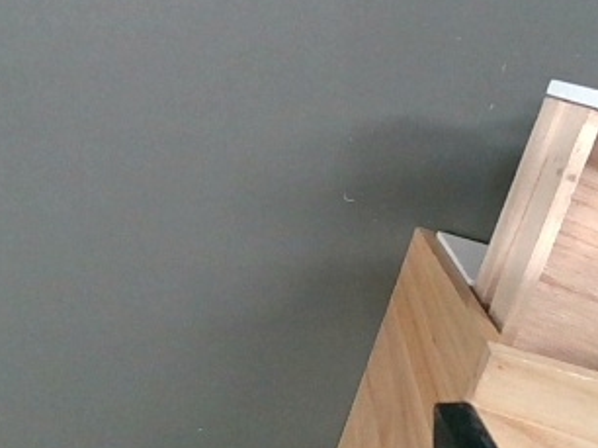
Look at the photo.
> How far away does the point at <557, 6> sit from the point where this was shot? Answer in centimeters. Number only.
53.5
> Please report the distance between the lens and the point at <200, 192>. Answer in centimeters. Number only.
56.5
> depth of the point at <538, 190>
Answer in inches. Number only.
16.5
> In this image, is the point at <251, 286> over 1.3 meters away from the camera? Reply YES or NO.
NO
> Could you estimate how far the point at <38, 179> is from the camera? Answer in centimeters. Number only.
55.8
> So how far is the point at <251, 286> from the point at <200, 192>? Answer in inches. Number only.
3.3
